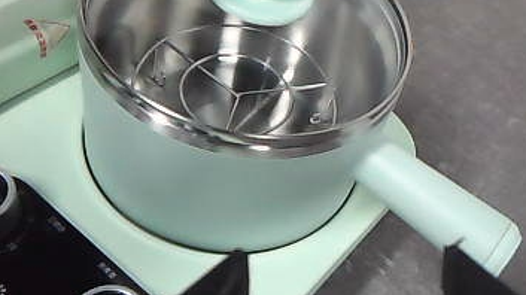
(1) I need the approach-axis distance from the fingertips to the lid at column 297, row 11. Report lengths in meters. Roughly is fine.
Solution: Approx. 0.19 m
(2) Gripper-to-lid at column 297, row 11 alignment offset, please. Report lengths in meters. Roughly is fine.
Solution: 0.02 m left and 0.00 m up
